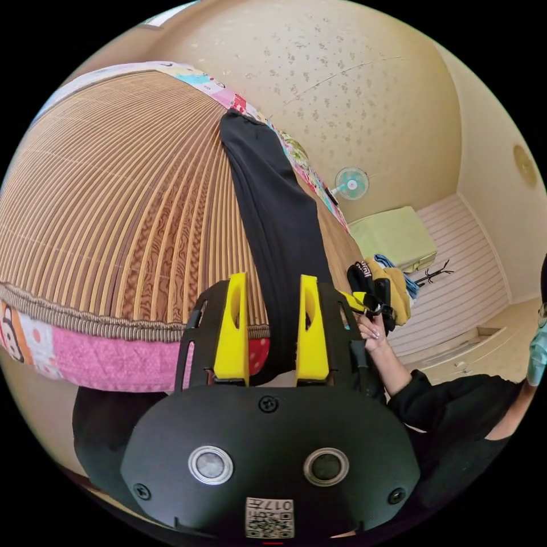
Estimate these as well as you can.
- I need to know if the point at x=239, y=204 is closer than 3 inches to the camera. Reply YES or NO.
= NO
- How far does the point at x=195, y=368 lie from the point of view of this shot (inches)?
= 2.3
- Find the depth of the point at x=343, y=341. [inches]
= 2.9
- What's the depth of the point at x=190, y=173 in this frame (inches)?
= 5.8
- Need depth of the point at x=332, y=366 from the camera. [inches]
= 2.5
- For this image, determine the depth of the point at x=234, y=343. [inches]
= 2.8
- Need depth of the point at x=217, y=148 from the camera. [inches]
= 8.3
